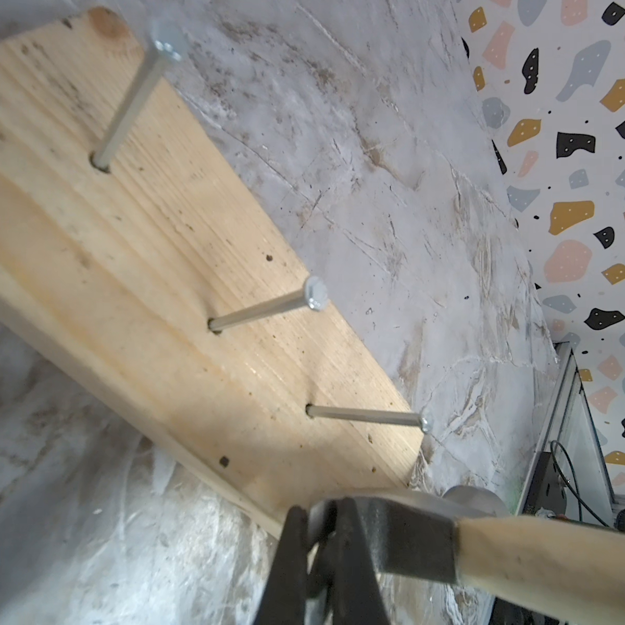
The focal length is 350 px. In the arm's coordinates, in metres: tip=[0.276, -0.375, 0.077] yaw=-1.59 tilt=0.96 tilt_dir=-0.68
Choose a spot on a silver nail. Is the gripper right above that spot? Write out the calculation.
Silver nail: pixel (166, 46)
Where the gripper would land: (257, 508)
Error right in the picture ≈ -0.054 m
Error up in the picture ≈ 0.084 m
Picture right, in the arm's axes = (cos(yaw), sin(yaw)) = (cos(-1.59), sin(-1.59)) = (-0.019, -1.000)
Picture up, in the arm's axes = (-sin(yaw), cos(yaw)) = (1.000, -0.019)
Move = error right × picture right + error up × picture up = -0.054 × (-0.019, -1.000) + 0.084 × (1.000, -0.019) = (0.085, 0.052) m
Target = tip + move = (0.276, -0.375) + (0.085, 0.052) = (0.361, -0.323) m
Distance to move = √(0.085² + 0.052²) = 0.100 m
Lined up (within 0.02 m)? 0.100 ≥ 0.02, so no
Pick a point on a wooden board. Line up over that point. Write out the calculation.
Wooden board: pixel (103, 261)
Where the gripper would land: (257, 508)
Error right in the picture ≈ -0.051 m
Error up in the picture ≈ 0.064 m
Picture right, in the arm's axes = (cos(yaw), sin(yaw)) = (cos(-1.59), sin(-1.59)) = (-0.019, -1.000)
Picture up, in the arm's axes = (-sin(yaw), cos(yaw)) = (1.000, -0.019)
Move = error right × picture right + error up × picture up = -0.051 × (-0.019, -1.000) + 0.064 × (1.000, -0.019) = (0.065, 0.050) m
Target = tip + move = (0.276, -0.375) + (0.065, 0.050) = (0.341, -0.325) m
Distance to move = √(0.065² + 0.050²) = 0.082 m
Already lined up (within 0.02 m)? 0.082 ≥ 0.02, so no
